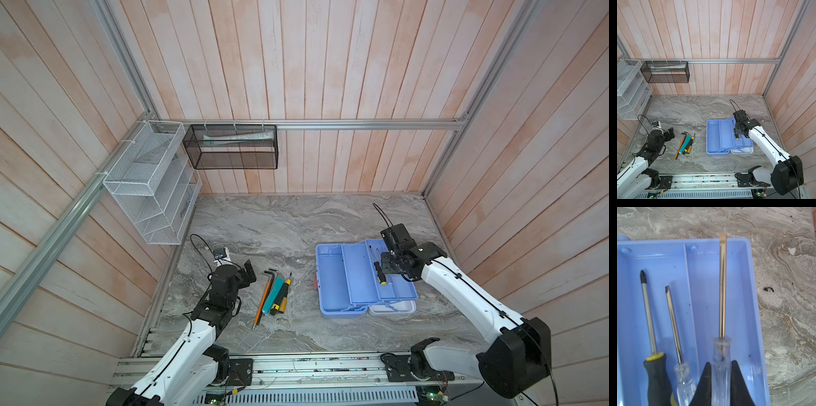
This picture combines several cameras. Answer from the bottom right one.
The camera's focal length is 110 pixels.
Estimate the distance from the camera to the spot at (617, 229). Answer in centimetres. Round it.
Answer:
Roughly 21 centimetres.
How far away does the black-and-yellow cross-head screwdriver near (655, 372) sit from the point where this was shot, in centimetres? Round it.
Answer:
Roughly 10 centimetres.
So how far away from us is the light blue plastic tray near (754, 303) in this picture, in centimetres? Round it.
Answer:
Roughly 10 centimetres.
